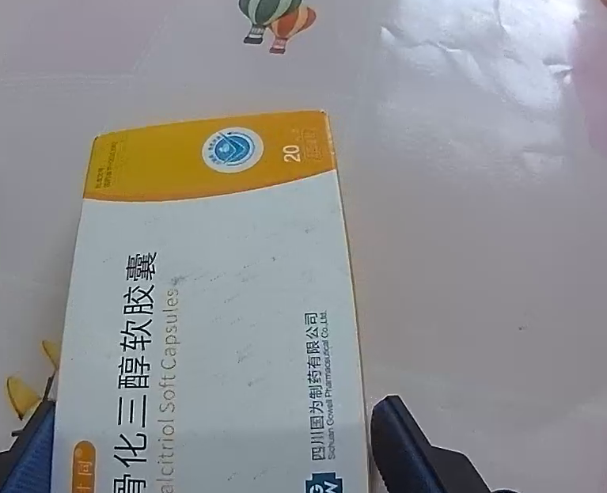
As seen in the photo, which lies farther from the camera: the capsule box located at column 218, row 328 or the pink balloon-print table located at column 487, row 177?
the pink balloon-print table

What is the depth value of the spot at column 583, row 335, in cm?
13.5 centimeters

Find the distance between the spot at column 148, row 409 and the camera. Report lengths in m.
0.093 meters

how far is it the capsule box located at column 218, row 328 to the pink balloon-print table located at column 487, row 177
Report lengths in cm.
11.0 centimeters

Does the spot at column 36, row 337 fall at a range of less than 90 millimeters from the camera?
nope

